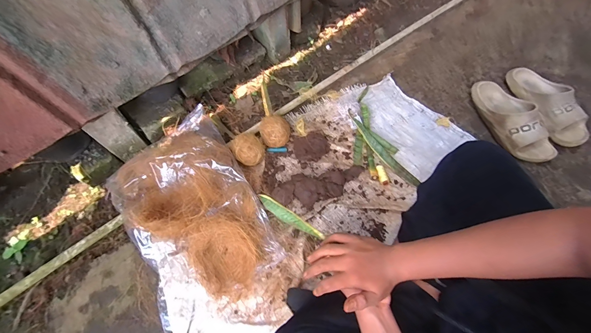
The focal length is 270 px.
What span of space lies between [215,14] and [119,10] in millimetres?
173

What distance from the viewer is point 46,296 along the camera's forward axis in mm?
625

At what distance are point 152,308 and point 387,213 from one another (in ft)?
1.972

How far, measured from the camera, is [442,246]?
0.400 m

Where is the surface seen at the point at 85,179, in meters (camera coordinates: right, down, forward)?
(-0.545, 0.034, 0.709)

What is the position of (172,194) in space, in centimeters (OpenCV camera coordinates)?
(-28.9, 6.6, 64.2)

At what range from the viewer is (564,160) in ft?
2.667

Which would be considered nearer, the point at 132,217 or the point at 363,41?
the point at 132,217

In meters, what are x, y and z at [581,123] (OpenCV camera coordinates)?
(0.855, -0.129, 0.817)

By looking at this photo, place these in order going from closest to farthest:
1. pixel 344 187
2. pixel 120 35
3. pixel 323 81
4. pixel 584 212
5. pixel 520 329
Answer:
pixel 584 212, pixel 520 329, pixel 120 35, pixel 344 187, pixel 323 81

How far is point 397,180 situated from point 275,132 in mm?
363

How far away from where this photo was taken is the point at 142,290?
62.4 centimetres

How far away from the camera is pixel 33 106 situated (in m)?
0.434

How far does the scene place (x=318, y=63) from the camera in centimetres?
92.8

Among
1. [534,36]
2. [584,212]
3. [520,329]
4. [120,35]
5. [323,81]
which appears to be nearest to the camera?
[584,212]

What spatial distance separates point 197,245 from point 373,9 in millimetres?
1012

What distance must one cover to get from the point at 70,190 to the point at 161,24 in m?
0.552

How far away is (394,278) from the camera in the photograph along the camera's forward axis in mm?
417

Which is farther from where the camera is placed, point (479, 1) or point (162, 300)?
point (479, 1)

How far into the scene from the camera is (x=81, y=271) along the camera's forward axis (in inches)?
25.33

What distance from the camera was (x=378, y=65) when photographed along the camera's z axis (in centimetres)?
94.6

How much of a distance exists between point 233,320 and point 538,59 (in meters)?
1.291

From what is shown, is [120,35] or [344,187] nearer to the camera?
[120,35]
